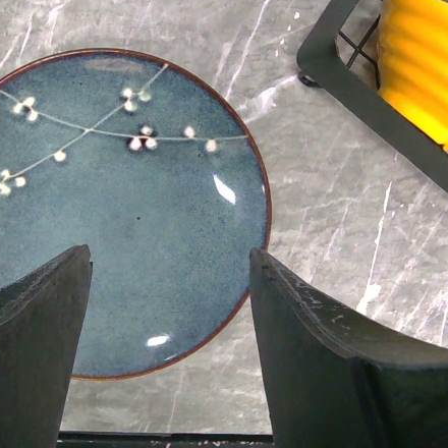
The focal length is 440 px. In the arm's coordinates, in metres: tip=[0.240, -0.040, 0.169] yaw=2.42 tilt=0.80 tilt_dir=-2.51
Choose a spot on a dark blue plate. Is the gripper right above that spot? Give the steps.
Dark blue plate: pixel (99, 157)
Going straight down, the gripper lands at: (130, 207)
Gap right in the image ≈ -0.021 m
Gap up in the image ≈ 0.034 m
Image right, in the arm's axes = (cos(yaw), sin(yaw)) = (cos(2.42), sin(2.42)) = (-0.751, 0.661)
Image up, in the arm's axes = (-sin(yaw), cos(yaw)) = (-0.661, -0.751)
Move = gap right · image right + gap up · image up = -0.021 · (-0.751, 0.661) + 0.034 · (-0.661, -0.751) = (-0.007, -0.039) m
New position = tip + move = (0.240, -0.040) + (-0.007, -0.039) = (0.233, -0.079) m
Distance to move = √((-0.007)² + (-0.039)²) = 0.040 m
Lined up (within 0.02 m)? 0.040 ≥ 0.02, so no
